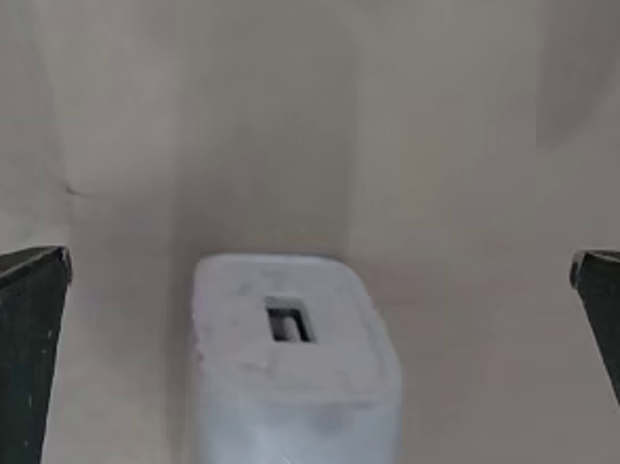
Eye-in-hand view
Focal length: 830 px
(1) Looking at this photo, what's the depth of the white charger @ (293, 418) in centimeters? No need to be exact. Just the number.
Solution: 9
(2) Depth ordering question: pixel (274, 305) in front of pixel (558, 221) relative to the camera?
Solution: yes
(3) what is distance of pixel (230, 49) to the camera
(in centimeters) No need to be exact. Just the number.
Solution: 10
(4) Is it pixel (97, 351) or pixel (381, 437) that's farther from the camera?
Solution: pixel (97, 351)
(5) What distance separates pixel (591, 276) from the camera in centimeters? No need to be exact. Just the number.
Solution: 10
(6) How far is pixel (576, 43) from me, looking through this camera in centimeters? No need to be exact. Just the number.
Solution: 11
